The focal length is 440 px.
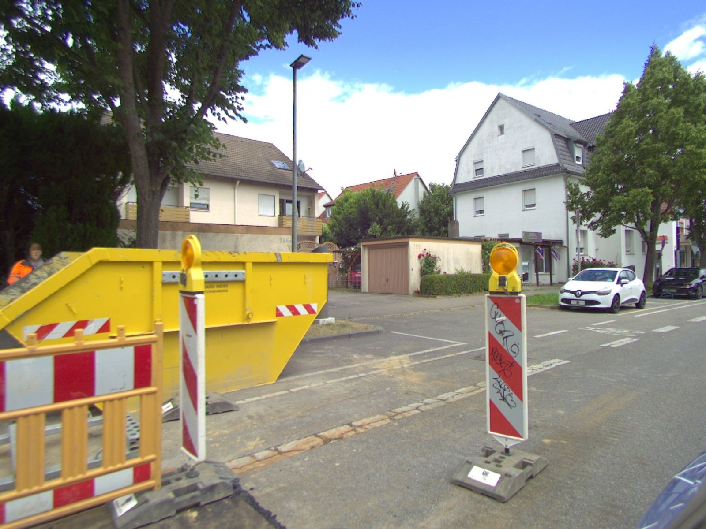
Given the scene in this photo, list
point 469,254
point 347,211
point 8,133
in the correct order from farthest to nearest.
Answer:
point 347,211 > point 469,254 > point 8,133

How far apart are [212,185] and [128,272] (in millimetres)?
20898

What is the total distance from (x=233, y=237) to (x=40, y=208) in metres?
5.28

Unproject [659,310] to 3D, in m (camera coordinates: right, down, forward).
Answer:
(10.01, 1.44, 14.75)

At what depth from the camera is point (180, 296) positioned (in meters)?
4.83

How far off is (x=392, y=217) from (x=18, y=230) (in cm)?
2182

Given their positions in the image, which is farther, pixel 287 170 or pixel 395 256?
pixel 287 170

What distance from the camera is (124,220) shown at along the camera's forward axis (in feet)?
69.0

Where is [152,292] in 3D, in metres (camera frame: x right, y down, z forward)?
(-2.15, 0.29, 4.60)

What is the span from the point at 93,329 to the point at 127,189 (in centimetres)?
2011

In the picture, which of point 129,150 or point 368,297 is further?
point 368,297

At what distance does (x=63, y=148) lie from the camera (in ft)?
29.4

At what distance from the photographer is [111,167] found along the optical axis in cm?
964

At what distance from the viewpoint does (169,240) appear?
1215cm

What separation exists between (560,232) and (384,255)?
52.2ft

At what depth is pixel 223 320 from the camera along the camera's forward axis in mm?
5170

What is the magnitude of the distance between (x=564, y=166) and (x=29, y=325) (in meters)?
31.6

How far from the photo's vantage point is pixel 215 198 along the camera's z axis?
24219 mm

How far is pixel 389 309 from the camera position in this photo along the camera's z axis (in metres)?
14.3

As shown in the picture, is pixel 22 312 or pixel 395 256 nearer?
pixel 22 312

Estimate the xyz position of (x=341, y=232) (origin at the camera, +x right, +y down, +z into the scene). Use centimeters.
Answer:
(-86, -225, 3166)

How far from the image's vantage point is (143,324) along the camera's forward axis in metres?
4.54

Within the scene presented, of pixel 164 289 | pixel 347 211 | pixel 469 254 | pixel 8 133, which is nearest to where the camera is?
pixel 164 289
